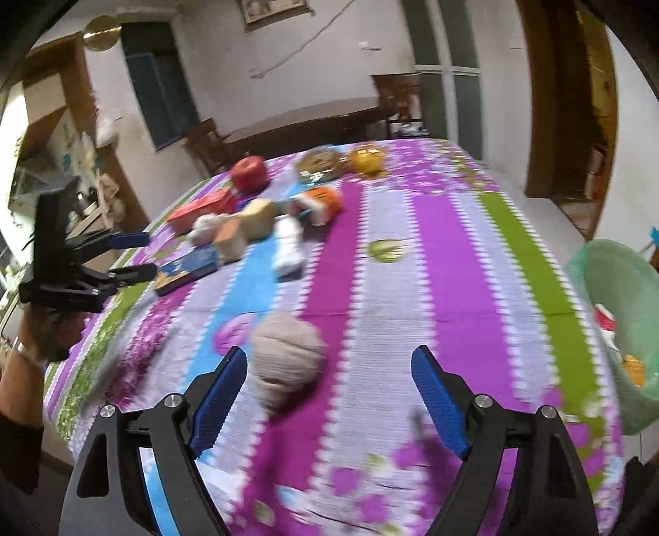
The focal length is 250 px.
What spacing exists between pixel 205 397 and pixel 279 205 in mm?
294

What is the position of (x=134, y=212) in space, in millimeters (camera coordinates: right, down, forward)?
(-1281, -454, 1255)

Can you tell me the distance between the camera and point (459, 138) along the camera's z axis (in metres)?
1.960

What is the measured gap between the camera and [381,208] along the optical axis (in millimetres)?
310

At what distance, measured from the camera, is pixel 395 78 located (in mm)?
1539

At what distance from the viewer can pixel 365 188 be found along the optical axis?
1.200 feet

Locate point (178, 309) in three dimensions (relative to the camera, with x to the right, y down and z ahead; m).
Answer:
(-0.171, 0.033, 0.252)

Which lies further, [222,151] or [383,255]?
[222,151]

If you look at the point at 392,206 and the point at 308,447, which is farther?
the point at 392,206

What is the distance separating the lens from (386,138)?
1.962 metres

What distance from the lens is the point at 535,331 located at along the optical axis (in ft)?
0.471

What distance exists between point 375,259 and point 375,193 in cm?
14.9

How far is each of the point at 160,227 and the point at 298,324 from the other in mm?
525

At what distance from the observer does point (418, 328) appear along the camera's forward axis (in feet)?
0.578

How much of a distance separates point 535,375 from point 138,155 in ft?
6.522

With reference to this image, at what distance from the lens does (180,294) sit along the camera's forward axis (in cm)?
27.3

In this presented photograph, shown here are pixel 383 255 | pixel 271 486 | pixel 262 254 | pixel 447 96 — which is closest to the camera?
pixel 271 486

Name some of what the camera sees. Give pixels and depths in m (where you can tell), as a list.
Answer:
- dark sleeve [19, 450]
- cloth [453, 256]: 0.222 m
